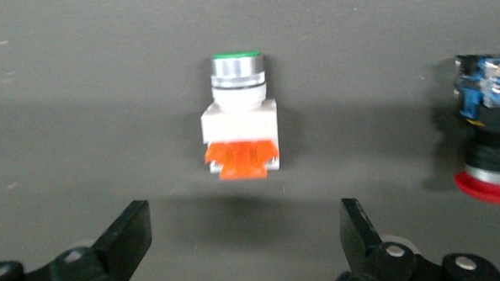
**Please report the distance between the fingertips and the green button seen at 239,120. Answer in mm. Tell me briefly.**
About 51 mm from the green button seen at 239,120.

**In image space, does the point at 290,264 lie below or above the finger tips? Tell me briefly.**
The point at 290,264 appears below the finger tips in the photo.

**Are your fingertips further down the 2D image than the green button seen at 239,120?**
Yes.

